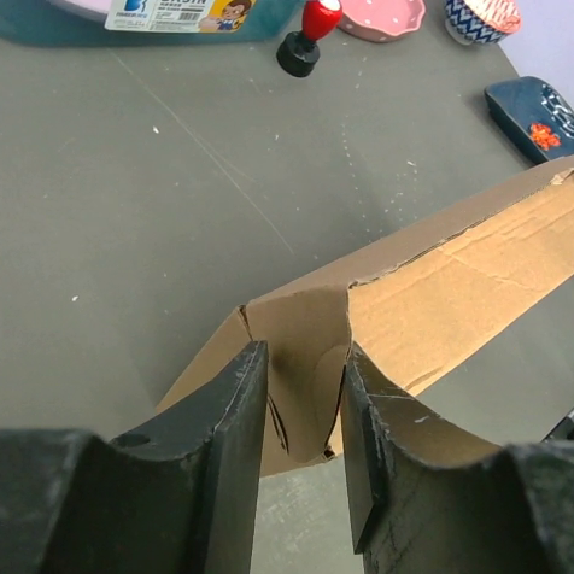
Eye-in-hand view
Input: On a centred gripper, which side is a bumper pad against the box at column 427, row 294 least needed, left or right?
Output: Left.
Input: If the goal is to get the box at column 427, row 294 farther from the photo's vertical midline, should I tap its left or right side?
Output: Left.
